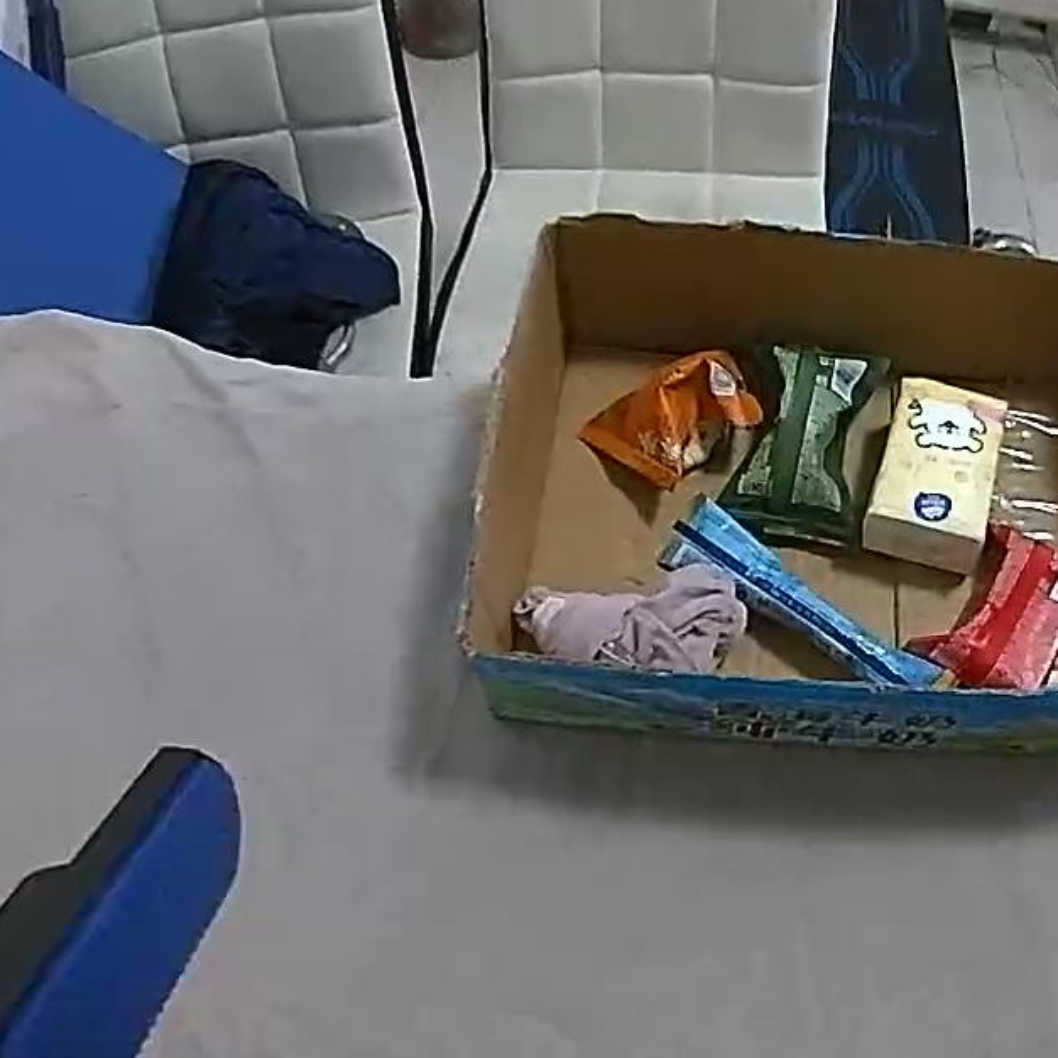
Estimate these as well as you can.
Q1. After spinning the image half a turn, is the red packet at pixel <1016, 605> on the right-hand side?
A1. No

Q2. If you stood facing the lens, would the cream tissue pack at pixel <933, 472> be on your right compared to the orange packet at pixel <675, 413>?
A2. No

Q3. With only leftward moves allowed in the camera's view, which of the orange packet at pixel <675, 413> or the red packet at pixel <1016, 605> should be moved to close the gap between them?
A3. The red packet

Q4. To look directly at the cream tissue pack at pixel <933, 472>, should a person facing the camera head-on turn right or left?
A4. Left

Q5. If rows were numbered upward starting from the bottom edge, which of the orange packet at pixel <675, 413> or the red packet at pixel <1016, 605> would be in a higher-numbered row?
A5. The orange packet

